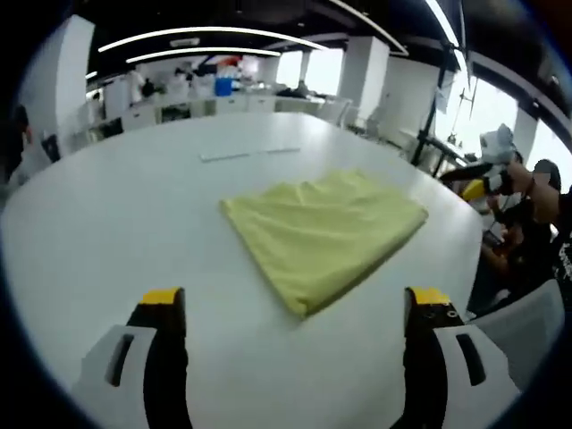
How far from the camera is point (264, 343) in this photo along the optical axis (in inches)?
5.62

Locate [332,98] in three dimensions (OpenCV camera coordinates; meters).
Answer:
(0.546, -1.589, 2.319)

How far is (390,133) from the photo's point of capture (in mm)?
4118

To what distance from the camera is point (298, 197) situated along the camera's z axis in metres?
0.328

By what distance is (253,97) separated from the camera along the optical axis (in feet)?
6.754

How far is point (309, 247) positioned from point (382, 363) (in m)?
0.172

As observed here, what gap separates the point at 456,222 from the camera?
36.8 centimetres

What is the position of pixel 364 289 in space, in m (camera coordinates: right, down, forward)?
(0.085, 0.094, 0.204)

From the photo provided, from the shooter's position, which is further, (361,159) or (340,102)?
(340,102)

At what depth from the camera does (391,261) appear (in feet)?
0.800

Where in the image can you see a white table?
(107, 214)

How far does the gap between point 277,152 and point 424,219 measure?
1.347 ft

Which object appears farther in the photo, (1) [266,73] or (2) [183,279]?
(1) [266,73]

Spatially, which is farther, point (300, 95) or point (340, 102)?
point (300, 95)

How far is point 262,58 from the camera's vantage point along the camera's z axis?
4.874m

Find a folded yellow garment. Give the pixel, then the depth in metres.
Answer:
[326, 232], 0.273 metres

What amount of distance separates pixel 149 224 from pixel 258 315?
0.696 feet

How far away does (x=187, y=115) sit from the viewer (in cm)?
349.4

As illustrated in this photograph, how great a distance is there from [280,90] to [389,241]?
2.851m
